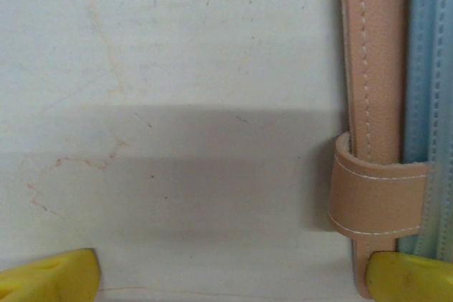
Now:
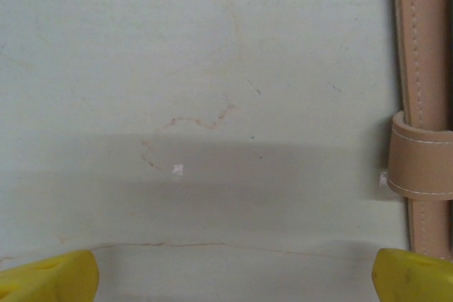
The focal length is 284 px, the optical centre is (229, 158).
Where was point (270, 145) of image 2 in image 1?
[174, 184]
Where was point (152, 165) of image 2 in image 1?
[45, 209]
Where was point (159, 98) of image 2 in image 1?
[37, 137]
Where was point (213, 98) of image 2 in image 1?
[98, 134]
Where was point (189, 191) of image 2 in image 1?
[93, 236]
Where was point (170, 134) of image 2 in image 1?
[59, 176]
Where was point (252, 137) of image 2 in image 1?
[152, 176]
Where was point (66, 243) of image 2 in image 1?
out of view
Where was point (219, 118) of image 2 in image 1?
[110, 156]
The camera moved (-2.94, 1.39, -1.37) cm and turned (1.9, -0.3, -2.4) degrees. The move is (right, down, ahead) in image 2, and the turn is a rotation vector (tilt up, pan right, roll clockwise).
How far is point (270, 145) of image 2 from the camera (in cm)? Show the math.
Match in image 1: (174, 184)
Lens distortion: small
With the camera's turn undone = (174, 184) rotated by (-1.9, 0.3, 2.4) degrees = (174, 191)
Parallax in x = 174 − 270 = -96 px
Pixels from centre = 174 − 229 = -55 px
Depth = (focal length × move right − pixels from centre × move ahead) ÷ parallax = (284 × (-2.94) − (-55) × (-1.37)) ÷ (-96) = (-834.96 − 75.35) ÷ (-96) = -910.31 ÷ (-96) = 9.5 cm
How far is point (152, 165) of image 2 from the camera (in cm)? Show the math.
Match in image 1: (45, 209)
Lens distortion: small
With the camera's turn undone = (45, 209) rotated by (-1.9, 0.3, 2.4) degrees = (44, 211)
Parallax in x = 44 − 152 = -108 px
Pixels from centre = 44 − 229 = -185 px
Depth = (focal length × move right − pixels from centre × move ahead) ÷ parallax = (284 × (-2.94) − (-185) × (-1.37)) ÷ (-108) = (-834.96 − 253.45) ÷ (-108) = -1088.41 ÷ (-108) = 10.1 cm
